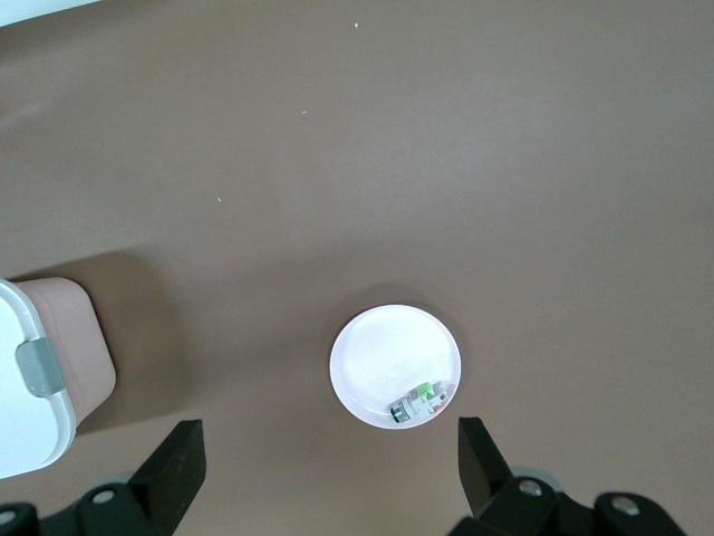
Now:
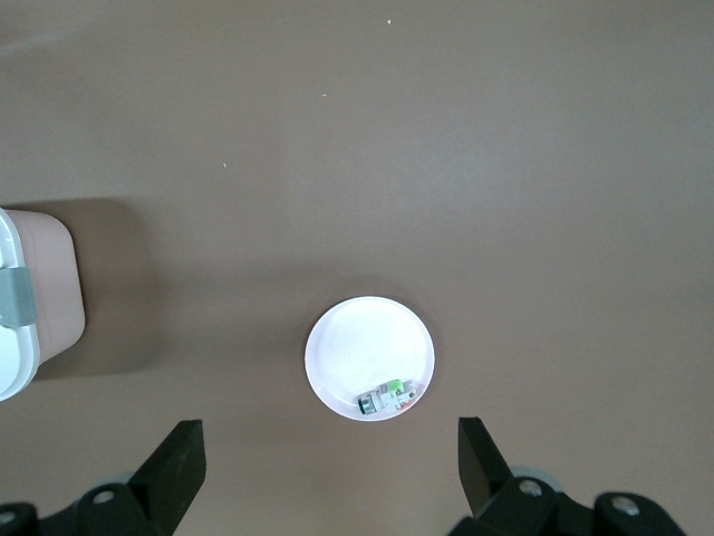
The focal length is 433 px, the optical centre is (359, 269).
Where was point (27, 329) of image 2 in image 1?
[59, 395]
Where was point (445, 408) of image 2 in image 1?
[477, 407]
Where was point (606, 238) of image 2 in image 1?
[620, 205]
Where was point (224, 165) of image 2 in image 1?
[219, 200]
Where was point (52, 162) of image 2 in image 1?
[58, 226]
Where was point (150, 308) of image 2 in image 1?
[173, 350]
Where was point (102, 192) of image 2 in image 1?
[108, 246]
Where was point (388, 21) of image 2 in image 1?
[356, 24]
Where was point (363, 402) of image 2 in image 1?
[395, 410]
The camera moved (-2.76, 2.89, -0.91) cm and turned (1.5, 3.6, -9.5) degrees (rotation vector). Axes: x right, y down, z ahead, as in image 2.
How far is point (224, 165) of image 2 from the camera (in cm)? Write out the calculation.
Same point in image 1: (219, 200)
Lens distortion: small
Without the rotation = (219, 200) rotated by (-1.5, -3.6, 9.5) degrees = (202, 185)
Parallax in x = 202 - 224 = -22 px
Pixels from centre = 202 - 359 = -157 px
Depth = (focal length * move right - pixels from centre * move ahead) / parallax = (433 * (-2.76) - (-157) * (-0.91)) / (-22) = (-1195.08 - 142.87) / (-22) = -1337.95 / (-22) = 60.8 cm
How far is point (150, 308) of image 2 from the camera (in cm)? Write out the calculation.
Same point in image 1: (173, 350)
Lens distortion: small
Without the rotation = (173, 350) rotated by (-1.5, -3.6, 9.5) degrees = (127, 329)
Parallax in x = 127 - 150 = -23 px
Pixels from centre = 127 - 359 = -232 px
Depth = (focal length * move right - pixels from centre * move ahead) / parallax = (433 * (-2.76) - (-232) * (-0.91)) / (-23) = (-1195.08 - 211.12) / (-23) = -1406.2 / (-23) = 61.1 cm
